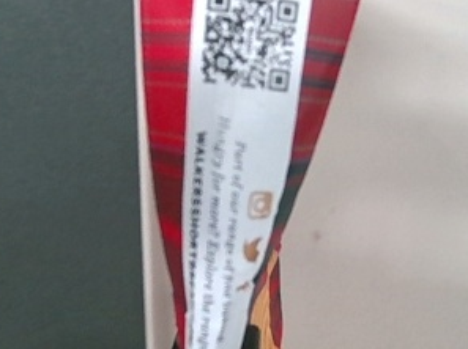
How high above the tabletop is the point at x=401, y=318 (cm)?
0.0 cm.
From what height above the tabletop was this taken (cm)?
23.9 cm.
